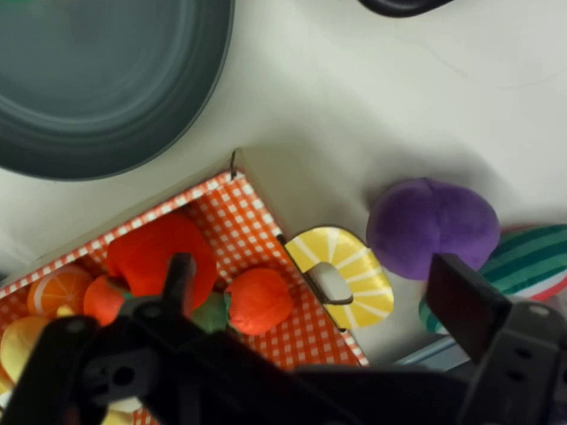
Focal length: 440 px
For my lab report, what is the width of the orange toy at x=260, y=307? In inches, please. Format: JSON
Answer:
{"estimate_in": 2.0}
